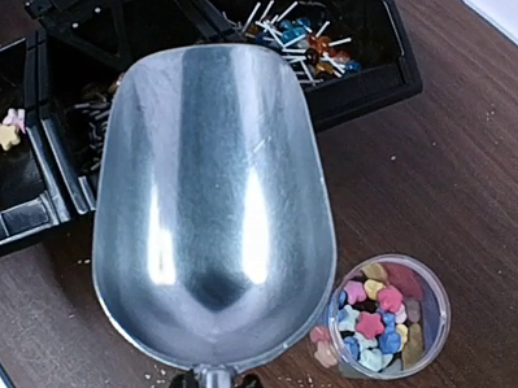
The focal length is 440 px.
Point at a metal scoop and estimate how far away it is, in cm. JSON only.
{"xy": [217, 247], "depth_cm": 11.9}
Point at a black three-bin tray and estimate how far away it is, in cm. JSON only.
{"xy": [191, 9], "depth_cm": 30.6}
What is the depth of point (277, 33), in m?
0.378
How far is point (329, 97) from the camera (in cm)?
27.2
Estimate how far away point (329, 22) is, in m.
0.355
